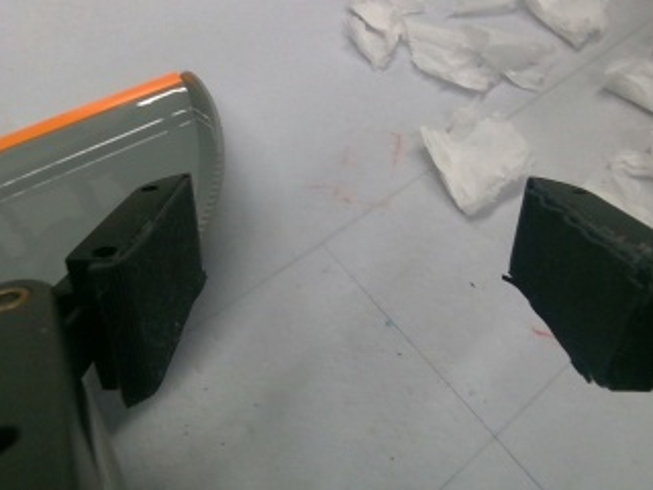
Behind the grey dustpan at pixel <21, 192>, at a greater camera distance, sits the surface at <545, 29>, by 0.045 m.
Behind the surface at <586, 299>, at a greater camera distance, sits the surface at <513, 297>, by 0.081 m.
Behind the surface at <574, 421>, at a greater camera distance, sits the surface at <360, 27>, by 0.106 m.
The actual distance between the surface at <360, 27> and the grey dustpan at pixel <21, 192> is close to 0.191 m.
